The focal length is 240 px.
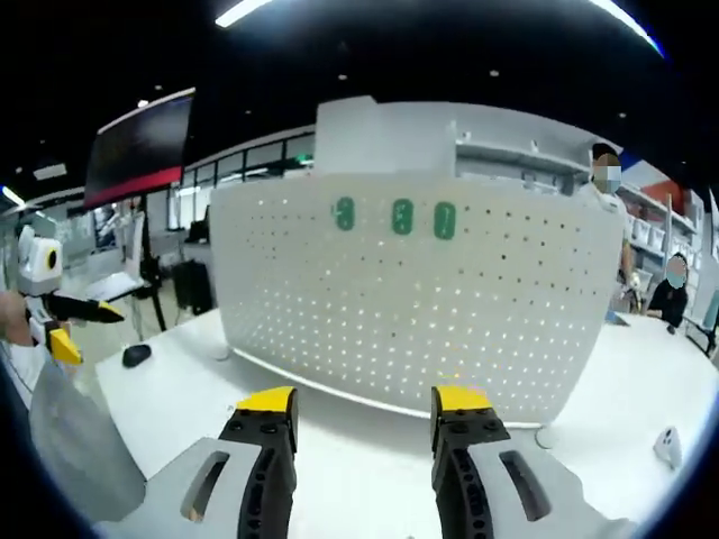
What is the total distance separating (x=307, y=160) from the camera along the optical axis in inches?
141.14

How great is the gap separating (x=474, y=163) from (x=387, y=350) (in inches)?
102.19

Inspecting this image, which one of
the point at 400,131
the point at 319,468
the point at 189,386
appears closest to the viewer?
the point at 319,468

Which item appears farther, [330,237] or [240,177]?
[240,177]

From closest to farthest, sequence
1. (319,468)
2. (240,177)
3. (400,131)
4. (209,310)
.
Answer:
(319,468) → (209,310) → (400,131) → (240,177)

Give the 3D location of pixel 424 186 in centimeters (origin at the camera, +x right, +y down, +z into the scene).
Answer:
(7.2, -11.0, 26.6)

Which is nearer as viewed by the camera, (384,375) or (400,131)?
(384,375)

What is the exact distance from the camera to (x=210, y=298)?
7.738 ft

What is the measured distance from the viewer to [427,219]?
275 mm

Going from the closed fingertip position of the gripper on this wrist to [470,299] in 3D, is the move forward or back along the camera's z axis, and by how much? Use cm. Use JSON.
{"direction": "forward", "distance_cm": 15.2}

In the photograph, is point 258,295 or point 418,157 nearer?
point 258,295

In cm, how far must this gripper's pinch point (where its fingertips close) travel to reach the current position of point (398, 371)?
23.5

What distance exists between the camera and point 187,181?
4.554 meters

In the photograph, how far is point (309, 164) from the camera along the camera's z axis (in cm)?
358.2

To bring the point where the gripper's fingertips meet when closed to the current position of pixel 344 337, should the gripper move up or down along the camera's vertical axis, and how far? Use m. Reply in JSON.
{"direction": "down", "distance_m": 0.036}

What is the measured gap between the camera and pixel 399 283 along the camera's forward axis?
12.12 inches

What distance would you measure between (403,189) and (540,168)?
2697 mm

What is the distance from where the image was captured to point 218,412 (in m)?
0.308

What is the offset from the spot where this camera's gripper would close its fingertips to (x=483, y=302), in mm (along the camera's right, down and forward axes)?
(140, -24, 147)

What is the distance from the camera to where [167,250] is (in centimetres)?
365.2

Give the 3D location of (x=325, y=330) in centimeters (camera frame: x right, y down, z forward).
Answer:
(-6.1, 8.4, 37.1)

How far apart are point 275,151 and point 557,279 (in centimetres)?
463.7

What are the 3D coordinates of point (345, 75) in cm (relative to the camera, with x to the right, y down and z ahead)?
(-19.9, -220.1, 188.7)

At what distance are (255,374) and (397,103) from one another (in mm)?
3190

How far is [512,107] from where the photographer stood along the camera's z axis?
1853 millimetres

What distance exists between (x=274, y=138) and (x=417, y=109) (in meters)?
2.690

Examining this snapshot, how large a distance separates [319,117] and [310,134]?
0.912 m
